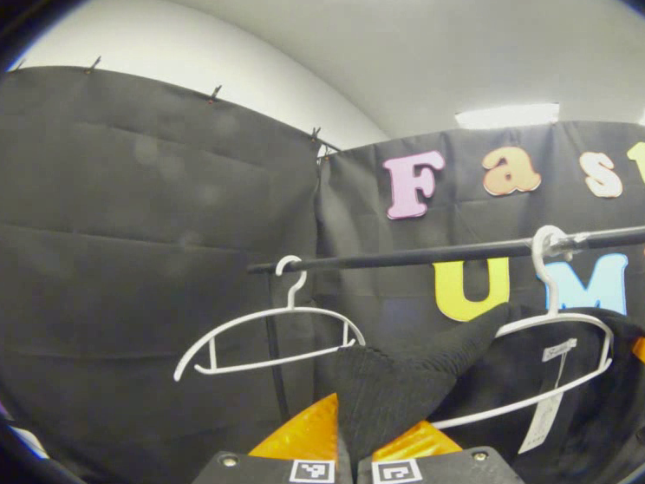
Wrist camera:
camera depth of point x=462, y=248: 0.263 meters
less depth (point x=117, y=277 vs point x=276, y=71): point x=117, y=277
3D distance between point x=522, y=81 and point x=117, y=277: 3.186 meters
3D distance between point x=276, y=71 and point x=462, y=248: 1.941 meters
